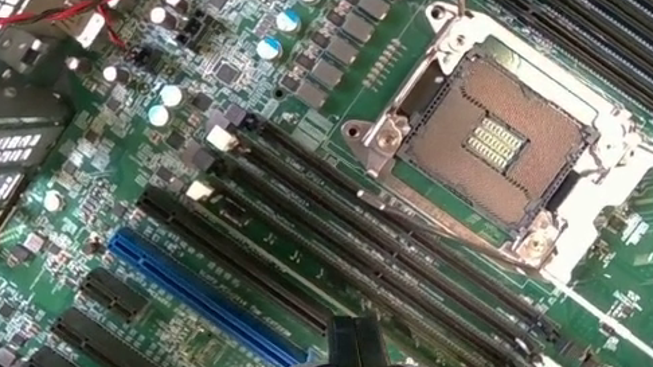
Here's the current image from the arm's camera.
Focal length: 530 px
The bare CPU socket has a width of 58 millimetres.
